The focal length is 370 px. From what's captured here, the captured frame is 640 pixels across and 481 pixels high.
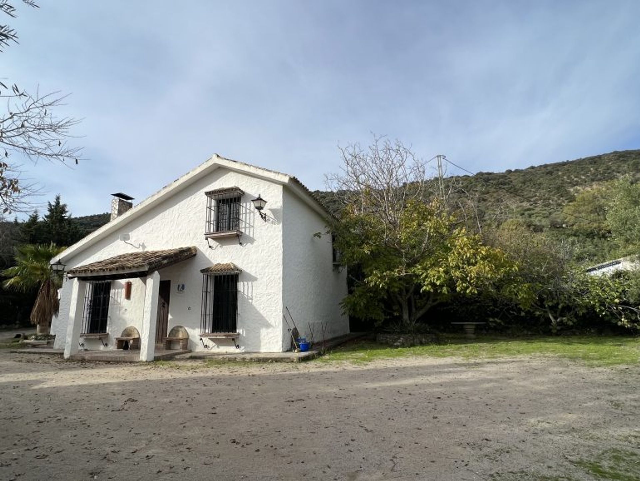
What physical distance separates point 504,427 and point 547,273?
11.2 metres

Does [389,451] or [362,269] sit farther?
[362,269]

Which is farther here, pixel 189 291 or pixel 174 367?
pixel 189 291

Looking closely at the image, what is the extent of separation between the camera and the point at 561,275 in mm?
13344

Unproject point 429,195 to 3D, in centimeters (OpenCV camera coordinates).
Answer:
(451, -186, 1512)

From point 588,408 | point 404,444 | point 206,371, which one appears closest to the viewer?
point 404,444

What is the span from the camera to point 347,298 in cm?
1271

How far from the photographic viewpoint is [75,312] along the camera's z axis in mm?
11266

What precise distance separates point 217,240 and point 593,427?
33.6 ft

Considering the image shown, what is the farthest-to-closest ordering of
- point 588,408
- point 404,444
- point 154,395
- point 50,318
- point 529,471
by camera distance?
point 50,318
point 154,395
point 588,408
point 404,444
point 529,471

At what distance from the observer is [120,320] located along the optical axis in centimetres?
1262

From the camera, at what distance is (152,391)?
634cm

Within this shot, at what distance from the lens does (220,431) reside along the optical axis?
4285 millimetres

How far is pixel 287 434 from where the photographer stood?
4145 mm

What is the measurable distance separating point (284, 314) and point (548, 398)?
6.96 m

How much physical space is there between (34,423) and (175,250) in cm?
744

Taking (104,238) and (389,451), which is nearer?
(389,451)

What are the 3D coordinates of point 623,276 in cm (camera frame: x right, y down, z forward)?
(1061, 127, 1280)

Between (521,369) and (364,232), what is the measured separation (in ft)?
21.1

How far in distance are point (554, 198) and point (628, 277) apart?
29.3 m

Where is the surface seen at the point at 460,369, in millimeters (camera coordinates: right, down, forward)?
(3002, 2757, 7820)

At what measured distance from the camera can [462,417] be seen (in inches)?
182

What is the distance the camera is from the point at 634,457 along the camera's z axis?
3.37 m
